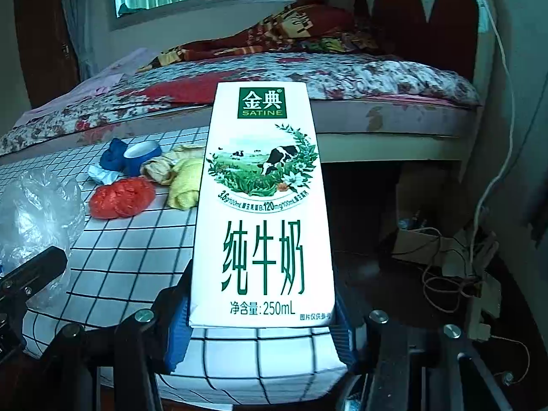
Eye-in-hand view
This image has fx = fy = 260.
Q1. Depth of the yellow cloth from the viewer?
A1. 33.5 cm

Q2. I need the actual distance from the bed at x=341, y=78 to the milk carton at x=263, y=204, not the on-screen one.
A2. 65.5 cm

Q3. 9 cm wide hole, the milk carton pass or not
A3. yes

